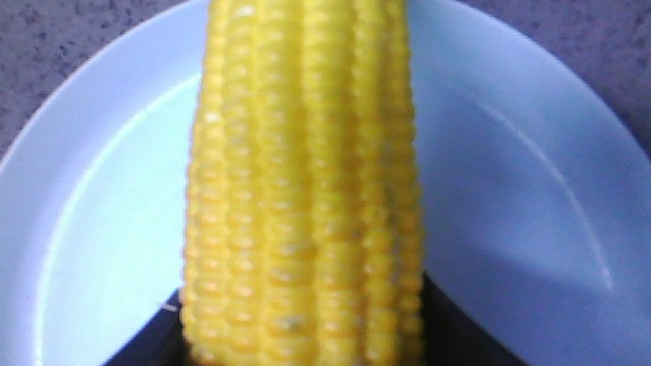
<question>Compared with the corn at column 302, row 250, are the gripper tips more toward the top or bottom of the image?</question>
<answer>bottom</answer>
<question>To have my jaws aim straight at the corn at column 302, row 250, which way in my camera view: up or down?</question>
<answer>up</answer>
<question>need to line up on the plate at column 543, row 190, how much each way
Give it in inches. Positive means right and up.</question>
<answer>(2.3, 0.7)</answer>
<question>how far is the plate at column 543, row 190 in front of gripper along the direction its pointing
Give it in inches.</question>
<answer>1.3</answer>
